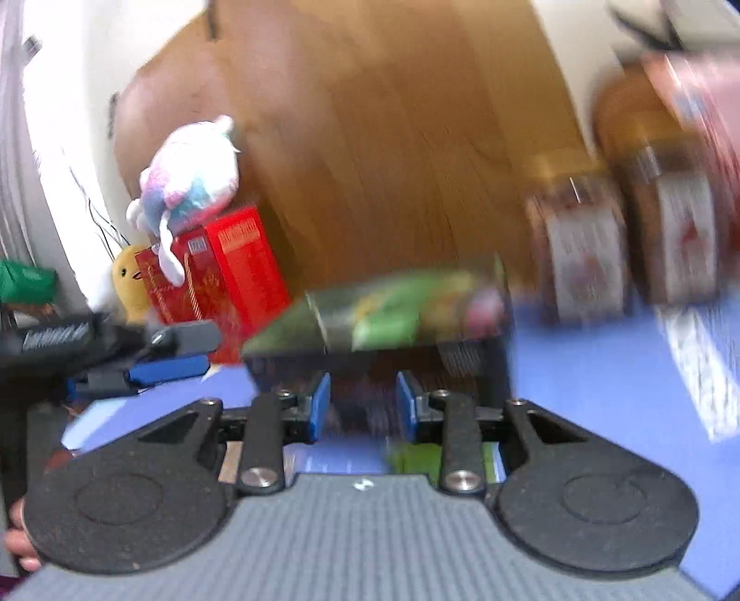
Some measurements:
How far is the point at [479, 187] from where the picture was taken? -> It's 34.9 cm away.
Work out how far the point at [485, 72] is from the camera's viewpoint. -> About 28.3 cm from the camera.
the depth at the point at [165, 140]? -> 48.2 cm from the camera.
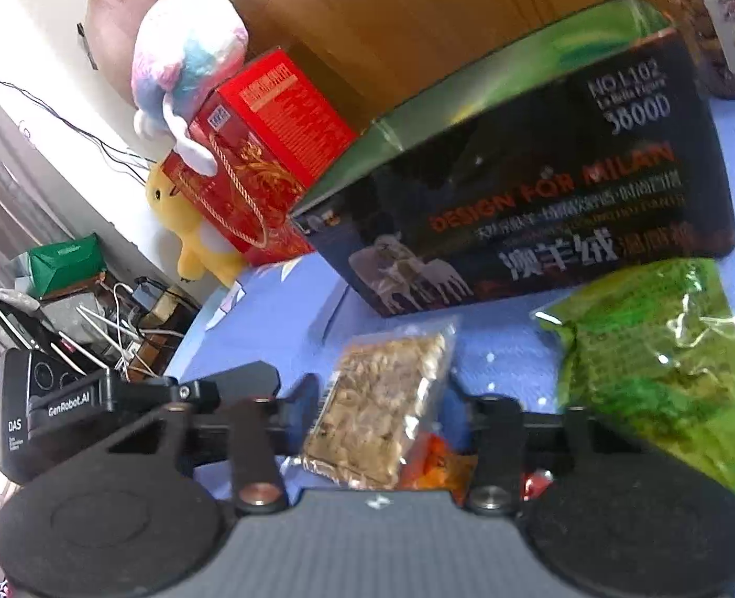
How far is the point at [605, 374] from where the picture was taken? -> It's 10.5 cm away.
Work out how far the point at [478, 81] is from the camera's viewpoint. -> About 20.2 cm from the camera.
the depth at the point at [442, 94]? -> 22.3 cm from the camera.
